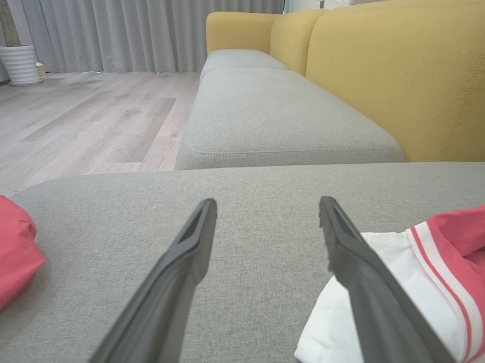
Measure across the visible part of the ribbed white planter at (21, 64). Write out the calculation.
Actual size ≈ 28.7 cm
Endpoints: (5, 68), (36, 61)
Size in pixels = √((36 - 5)² + (68 - 61)²) = 32 px
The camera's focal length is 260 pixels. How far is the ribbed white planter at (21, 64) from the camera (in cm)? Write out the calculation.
Distance = focal length · actual size / size in pixels = 260 · 28.7 / 32 = 233.2 cm
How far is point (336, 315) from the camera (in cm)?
18.4
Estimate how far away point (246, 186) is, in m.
0.369
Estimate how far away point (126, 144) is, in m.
1.392
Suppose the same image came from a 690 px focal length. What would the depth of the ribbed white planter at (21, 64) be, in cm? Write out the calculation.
Distance = focal length · actual size / size in pixels = 690 · 28.7 / 32 = 618.8 cm
